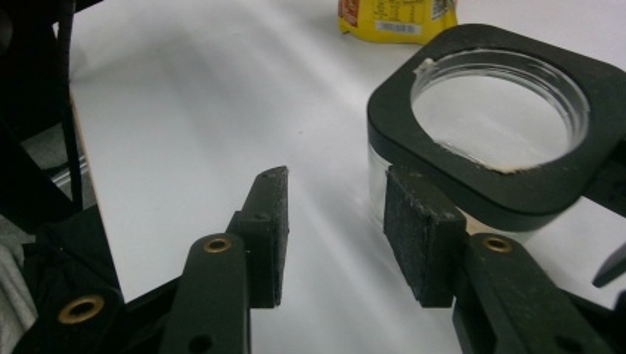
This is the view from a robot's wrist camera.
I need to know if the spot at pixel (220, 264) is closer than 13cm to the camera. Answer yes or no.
Yes
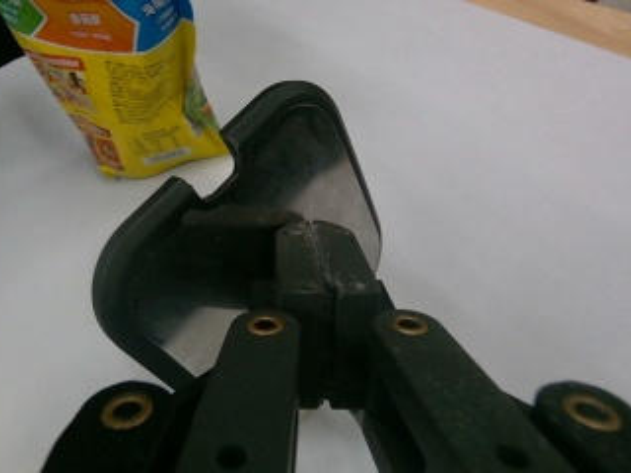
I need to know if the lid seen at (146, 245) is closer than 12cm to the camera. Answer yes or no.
Yes
